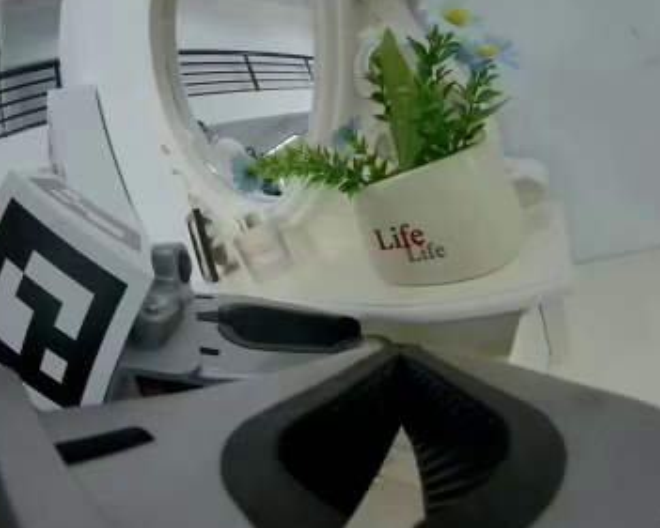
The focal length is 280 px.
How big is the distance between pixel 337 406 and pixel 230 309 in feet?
0.38

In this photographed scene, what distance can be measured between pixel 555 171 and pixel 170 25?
78.2 cm

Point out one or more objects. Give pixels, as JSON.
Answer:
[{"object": "oval mirror", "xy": [241, 19]}]

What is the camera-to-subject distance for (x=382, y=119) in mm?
190

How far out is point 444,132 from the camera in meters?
0.15

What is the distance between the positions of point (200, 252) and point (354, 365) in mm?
622

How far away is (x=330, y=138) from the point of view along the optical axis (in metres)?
0.30

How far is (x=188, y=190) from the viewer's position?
622 mm

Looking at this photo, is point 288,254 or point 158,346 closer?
point 158,346

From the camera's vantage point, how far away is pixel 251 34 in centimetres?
404.3

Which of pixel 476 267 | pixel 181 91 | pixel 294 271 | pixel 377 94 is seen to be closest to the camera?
pixel 476 267

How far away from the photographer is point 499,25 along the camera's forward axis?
0.17m

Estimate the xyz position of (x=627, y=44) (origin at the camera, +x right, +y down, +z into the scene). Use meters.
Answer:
(0.240, -0.178, 0.106)

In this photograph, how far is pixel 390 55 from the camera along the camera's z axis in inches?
5.55

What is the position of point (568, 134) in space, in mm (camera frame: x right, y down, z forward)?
(215, -114, 181)

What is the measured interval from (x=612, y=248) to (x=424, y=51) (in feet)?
0.90

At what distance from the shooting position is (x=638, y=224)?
172 millimetres
